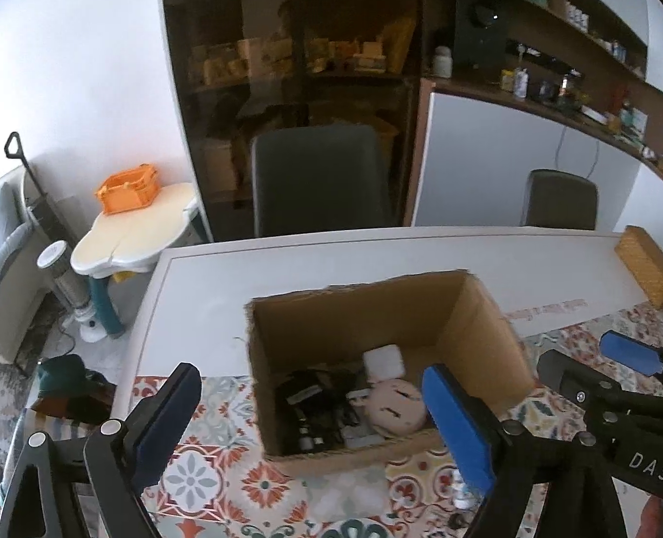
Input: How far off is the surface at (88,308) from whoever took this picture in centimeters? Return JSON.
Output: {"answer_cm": 112.8}
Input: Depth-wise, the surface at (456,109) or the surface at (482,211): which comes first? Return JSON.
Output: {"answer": "surface at (456,109)"}
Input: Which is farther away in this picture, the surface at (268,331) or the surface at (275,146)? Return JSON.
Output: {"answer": "surface at (275,146)"}
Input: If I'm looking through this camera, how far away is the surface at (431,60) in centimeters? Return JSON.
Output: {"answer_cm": 95.4}
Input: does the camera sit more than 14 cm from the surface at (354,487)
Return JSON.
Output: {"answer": true}
